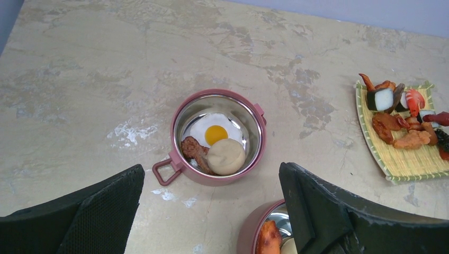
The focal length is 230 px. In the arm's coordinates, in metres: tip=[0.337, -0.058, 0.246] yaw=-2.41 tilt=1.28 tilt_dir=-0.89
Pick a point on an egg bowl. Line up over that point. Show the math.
Egg bowl: at (212, 100)
Where the gripper would land: (194, 205)
Offset right in the picture: about 0.016 m
Offset up in the picture: about 0.160 m
Picture right, in the arm's axes = (cos(yaw), sin(yaw)) = (cos(-2.41), sin(-2.41)) = (-0.744, -0.668)
Picture up, in the arm's axes = (-sin(yaw), cos(yaw)) = (0.668, -0.744)
Move = offset right * picture right + offset up * picture up = 0.016 * (-0.744, -0.668) + 0.160 * (0.668, -0.744) = (0.095, -0.130) m
Goal = tip + move = (0.337, -0.058) + (0.095, -0.130) = (0.432, -0.188) m
Length of the move = sqrt(0.095^2 + (-0.130)^2) = 0.161 m
Already lined up (within 0.02 m)? 0.161 >= 0.02, so no
